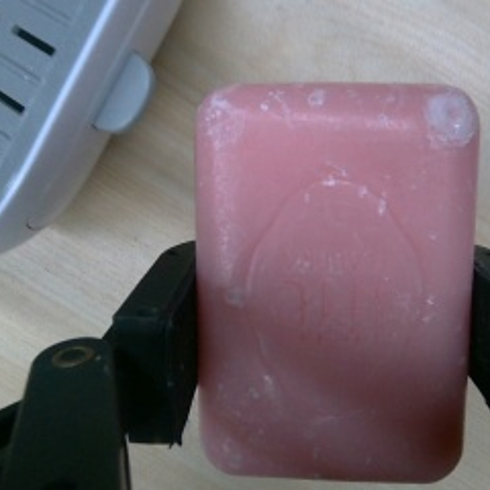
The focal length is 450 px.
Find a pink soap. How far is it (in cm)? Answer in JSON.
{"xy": [335, 164], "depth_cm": 7.4}
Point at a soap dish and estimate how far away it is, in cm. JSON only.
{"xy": [3, 84], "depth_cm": 11.7}
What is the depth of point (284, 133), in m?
0.07
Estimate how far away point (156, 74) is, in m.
0.15
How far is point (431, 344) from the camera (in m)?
0.08
